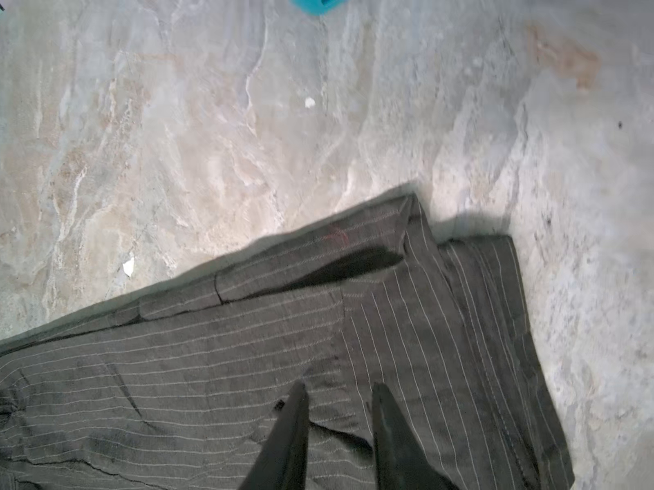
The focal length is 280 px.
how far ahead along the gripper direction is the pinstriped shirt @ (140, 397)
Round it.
The forward offset of the pinstriped shirt @ (140, 397) from the gripper's fingertips along the gripper's pointing direction is 5 inches.
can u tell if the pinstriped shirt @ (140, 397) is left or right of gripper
Relative to the end effector, the pinstriped shirt @ (140, 397) falls on the left.
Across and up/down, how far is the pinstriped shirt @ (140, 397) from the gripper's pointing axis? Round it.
The in-plane displacement from the gripper axis to the pinstriped shirt @ (140, 397) amounts to 8 inches left and 7 inches down.
